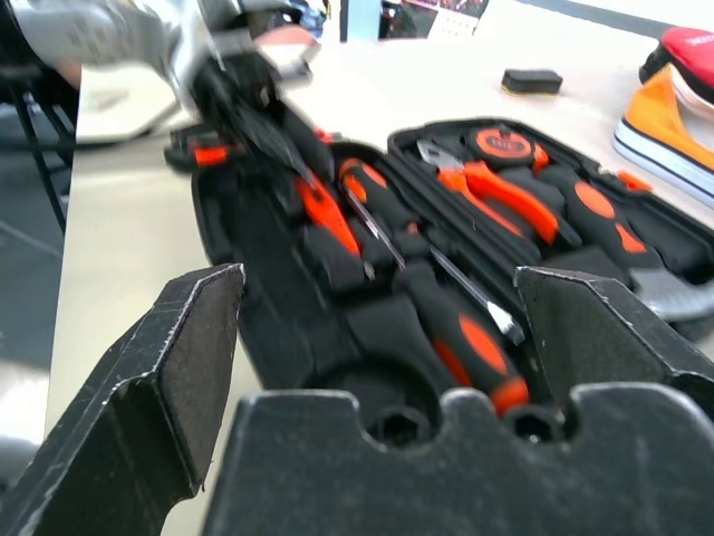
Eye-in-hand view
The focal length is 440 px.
Where along the depth axis is the point at (636, 218), counting from the camera?
Options: 288 mm | 544 mm
288 mm

So how far away from us is the point at (558, 206) in this picture?
Options: 138 mm | 292 mm
292 mm

Ranking the point at (87, 294) and the point at (286, 370) by distance from the camera, which comes out farther?
Options: the point at (286, 370) | the point at (87, 294)
the point at (87, 294)

Depth to the point at (213, 385), please.
Options: 77 mm | 47 mm | 29 mm | 126 mm
77 mm

